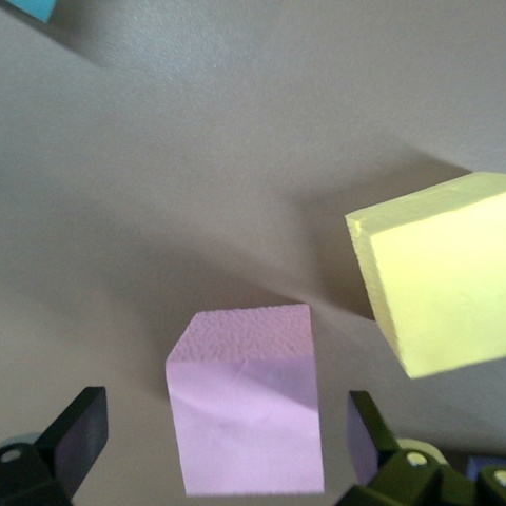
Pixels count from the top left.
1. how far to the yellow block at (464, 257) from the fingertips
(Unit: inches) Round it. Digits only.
4
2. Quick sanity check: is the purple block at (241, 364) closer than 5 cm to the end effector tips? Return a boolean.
true
